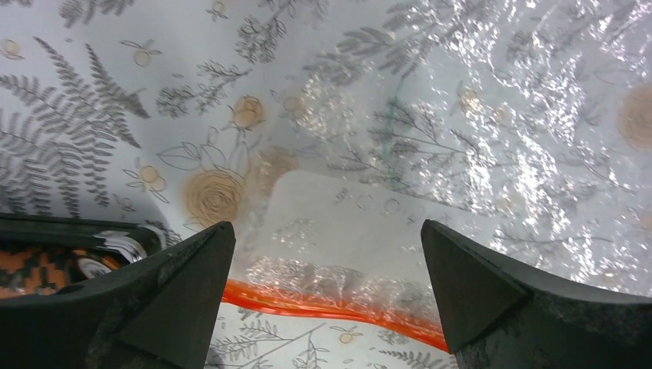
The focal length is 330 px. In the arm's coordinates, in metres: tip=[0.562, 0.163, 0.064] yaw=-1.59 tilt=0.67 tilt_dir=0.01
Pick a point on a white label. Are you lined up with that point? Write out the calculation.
White label: at (345, 224)
Where the gripper would land, going straight down: (330, 199)
Gap right in the picture ~ 0.009 m
Gap up in the picture ~ -0.016 m
Picture right, in the arm's axes = (cos(yaw), sin(yaw)) = (cos(-1.59), sin(-1.59)) = (-0.019, -1.000)
Picture up, in the arm's axes = (-sin(yaw), cos(yaw)) = (1.000, -0.019)
Move = gap right * picture right + gap up * picture up = 0.009 * (-0.019, -1.000) + (-0.016) * (1.000, -0.019) = (-0.016, -0.009) m
Goal = tip + move = (0.562, 0.163) + (-0.016, -0.009) = (0.546, 0.154) m
Distance to move = sqrt((-0.016)**2 + (-0.009)**2) = 0.018 m
Lined up (within 0.02 m)? 0.018 < 0.02, so yes
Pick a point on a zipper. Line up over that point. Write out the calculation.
Zipper: at (323, 304)
Where the gripper would land, going straight down: (330, 199)
Gap right in the picture ~ -0.006 m
Gap up in the picture ~ -0.070 m
Picture right, in the arm's axes = (cos(yaw), sin(yaw)) = (cos(-1.59), sin(-1.59)) = (-0.019, -1.000)
Picture up, in the arm's axes = (-sin(yaw), cos(yaw)) = (1.000, -0.019)
Move = gap right * picture right + gap up * picture up = -0.006 * (-0.019, -1.000) + (-0.070) * (1.000, -0.019) = (-0.070, 0.007) m
Goal = tip + move = (0.562, 0.163) + (-0.070, 0.007) = (0.492, 0.170) m
Distance to move = sqrt((-0.070)**2 + 0.007**2) = 0.070 m
Lined up before the move (within 0.02 m)? 0.070 >= 0.02, so no
